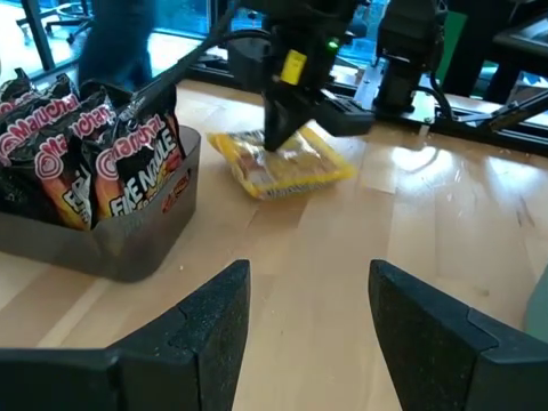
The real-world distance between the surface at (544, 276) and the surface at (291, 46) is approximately 28.8 centimetres.
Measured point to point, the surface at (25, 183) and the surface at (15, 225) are 4.4 centimetres apart.
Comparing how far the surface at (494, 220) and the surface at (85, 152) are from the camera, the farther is the surface at (494, 220).
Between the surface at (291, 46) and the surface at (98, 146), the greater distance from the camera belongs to the surface at (291, 46).
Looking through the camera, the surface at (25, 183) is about 27.3 centimetres away.
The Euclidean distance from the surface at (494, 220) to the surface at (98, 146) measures 41.4 centimetres.
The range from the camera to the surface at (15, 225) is 29.3 centimetres.
